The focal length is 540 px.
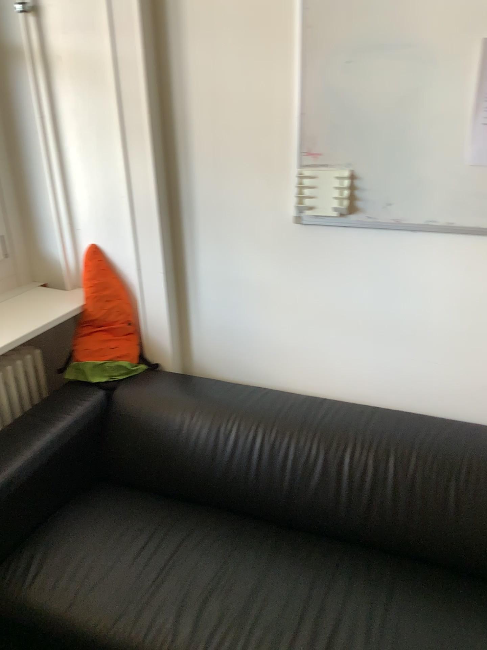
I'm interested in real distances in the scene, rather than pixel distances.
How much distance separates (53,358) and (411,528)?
155cm

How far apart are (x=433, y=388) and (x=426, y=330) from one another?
20 centimetres

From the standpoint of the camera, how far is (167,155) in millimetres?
1781

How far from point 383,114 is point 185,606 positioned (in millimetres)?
1369

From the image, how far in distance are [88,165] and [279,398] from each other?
1.06 m

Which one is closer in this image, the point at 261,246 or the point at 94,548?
the point at 94,548

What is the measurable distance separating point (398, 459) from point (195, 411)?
659 mm

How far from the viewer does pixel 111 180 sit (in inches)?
73.9

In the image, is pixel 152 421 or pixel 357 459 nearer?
pixel 357 459

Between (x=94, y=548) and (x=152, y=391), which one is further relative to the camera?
(x=152, y=391)

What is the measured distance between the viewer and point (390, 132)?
1454 millimetres

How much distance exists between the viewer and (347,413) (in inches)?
70.0

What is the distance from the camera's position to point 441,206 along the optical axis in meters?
1.47

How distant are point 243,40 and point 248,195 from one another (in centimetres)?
44

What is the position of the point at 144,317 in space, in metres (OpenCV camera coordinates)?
(-0.37, 0.00, 2.02)

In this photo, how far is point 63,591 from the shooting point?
139cm

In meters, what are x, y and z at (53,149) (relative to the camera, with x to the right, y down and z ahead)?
(-0.68, -0.60, 1.93)

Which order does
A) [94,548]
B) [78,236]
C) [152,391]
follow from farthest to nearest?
[78,236] > [152,391] > [94,548]

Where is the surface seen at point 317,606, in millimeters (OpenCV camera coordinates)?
(185, 714, 1330)

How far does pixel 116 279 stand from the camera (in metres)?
1.99

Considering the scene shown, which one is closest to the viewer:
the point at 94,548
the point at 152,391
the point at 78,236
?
the point at 94,548

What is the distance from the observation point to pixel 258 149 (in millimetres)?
1646

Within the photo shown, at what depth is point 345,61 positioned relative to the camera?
1437 mm
